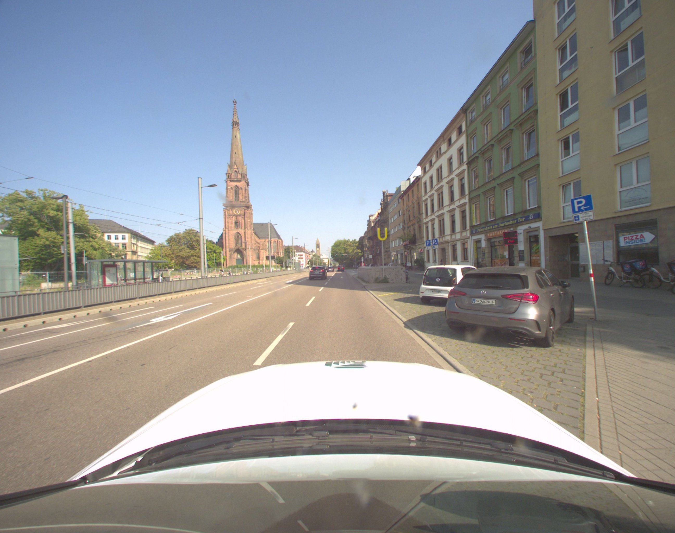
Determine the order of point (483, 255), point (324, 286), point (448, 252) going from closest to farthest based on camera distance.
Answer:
point (324, 286) < point (483, 255) < point (448, 252)

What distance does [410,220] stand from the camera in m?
46.8

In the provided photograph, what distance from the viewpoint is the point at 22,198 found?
52713 millimetres

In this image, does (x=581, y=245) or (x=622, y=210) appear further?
(x=581, y=245)

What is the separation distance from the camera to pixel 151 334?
5.90 metres

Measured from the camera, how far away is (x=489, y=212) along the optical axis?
900 inches

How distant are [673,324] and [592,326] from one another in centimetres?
166

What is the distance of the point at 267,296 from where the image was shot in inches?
520

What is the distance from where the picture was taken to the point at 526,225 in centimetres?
1829

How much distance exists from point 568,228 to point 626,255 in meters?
3.03

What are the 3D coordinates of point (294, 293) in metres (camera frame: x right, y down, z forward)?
(-2.71, 1.61, 14.35)

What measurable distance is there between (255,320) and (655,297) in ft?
43.2

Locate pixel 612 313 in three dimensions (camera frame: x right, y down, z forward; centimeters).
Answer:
(735, 130, 686)

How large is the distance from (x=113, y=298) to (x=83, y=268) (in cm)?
7729

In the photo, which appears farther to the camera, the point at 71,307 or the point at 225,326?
the point at 71,307

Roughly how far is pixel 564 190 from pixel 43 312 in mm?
25809

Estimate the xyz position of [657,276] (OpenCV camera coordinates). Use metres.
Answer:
(12.98, 0.48, 10.39)

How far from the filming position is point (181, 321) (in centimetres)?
738

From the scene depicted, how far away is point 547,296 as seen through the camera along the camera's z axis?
177 inches

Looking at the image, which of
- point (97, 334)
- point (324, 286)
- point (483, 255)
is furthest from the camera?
point (483, 255)

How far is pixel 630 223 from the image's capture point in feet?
38.5

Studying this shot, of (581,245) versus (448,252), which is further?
(448,252)

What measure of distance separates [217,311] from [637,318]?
468 inches
